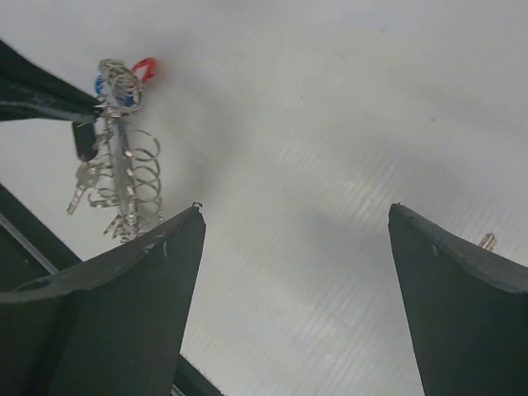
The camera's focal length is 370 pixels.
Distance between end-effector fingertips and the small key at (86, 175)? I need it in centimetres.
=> That's about 18.2 cm.
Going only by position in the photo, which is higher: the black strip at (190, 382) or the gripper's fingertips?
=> In the photo, the gripper's fingertips appear higher than the black strip at (190, 382).
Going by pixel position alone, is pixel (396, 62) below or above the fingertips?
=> In the picture, pixel (396, 62) is above the fingertips.
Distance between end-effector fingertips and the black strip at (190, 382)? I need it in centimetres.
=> That's about 22.4 cm.
